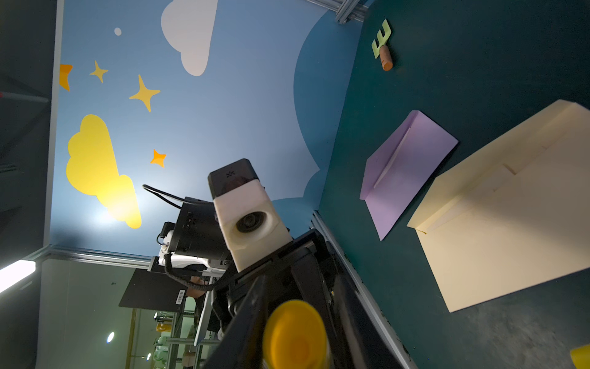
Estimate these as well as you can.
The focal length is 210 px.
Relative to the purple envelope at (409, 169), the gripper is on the left.
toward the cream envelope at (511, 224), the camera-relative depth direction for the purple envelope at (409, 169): closer
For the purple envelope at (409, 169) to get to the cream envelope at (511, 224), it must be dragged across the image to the right.
